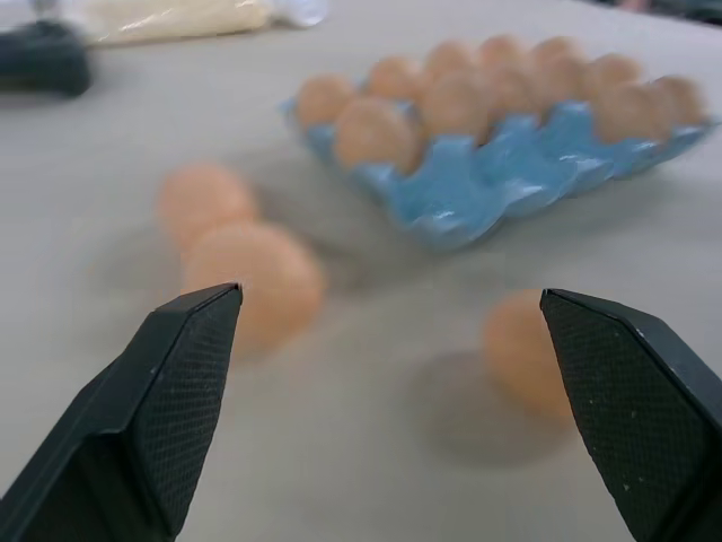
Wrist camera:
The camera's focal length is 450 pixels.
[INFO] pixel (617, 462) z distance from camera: 73 mm
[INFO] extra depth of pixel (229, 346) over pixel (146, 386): 37 mm
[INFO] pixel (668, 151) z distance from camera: 239 mm
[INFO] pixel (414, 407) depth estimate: 138 mm
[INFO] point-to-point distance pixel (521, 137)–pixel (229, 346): 180 mm
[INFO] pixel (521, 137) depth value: 216 mm
